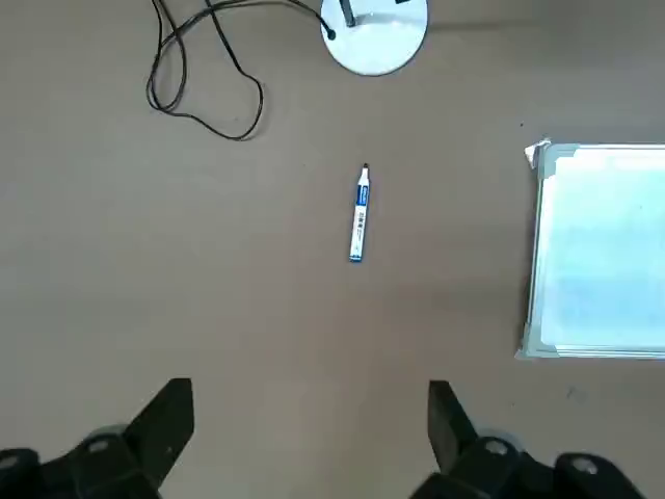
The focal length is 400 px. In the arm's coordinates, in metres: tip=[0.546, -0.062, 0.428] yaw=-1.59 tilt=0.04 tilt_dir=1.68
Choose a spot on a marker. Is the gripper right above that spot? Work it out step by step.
Marker: pixel (364, 182)
Spot straight below the gripper: (345, 251)
Offset right in the image ~ 0.026 m
Offset up in the image ~ 0.098 m
Image right, in the arm's axes = (cos(yaw), sin(yaw)) = (cos(-1.59), sin(-1.59)) = (-0.019, -1.000)
Image up, in the arm's axes = (-sin(yaw), cos(yaw)) = (1.000, -0.019)
Move = offset right * image right + offset up * image up = 0.026 * (-0.019, -1.000) + 0.098 * (1.000, -0.019) = (0.098, -0.028) m
New position = tip + move = (0.546, -0.062) + (0.098, -0.028) = (0.644, -0.090) m
Distance to move = sqrt(0.098**2 + (-0.028)**2) = 0.102 m
Lined up (within 0.02 m)? 0.102 >= 0.02, so no
